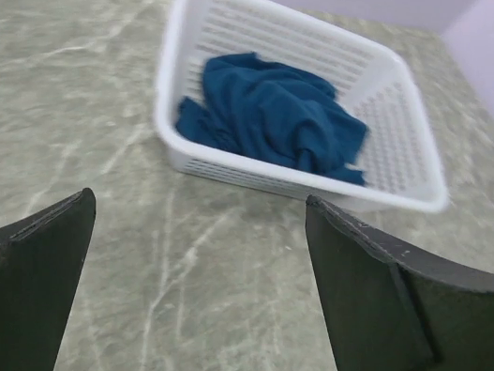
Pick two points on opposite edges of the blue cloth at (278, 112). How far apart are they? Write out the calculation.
Real span ~ 23.5 cm
Edge pixels: (203, 92), (365, 135)
Span in the image = sqrt((365 - 203)**2 + (135 - 92)**2) = 168 px
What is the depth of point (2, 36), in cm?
44.3
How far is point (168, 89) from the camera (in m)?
0.353
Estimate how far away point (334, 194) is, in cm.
43.7
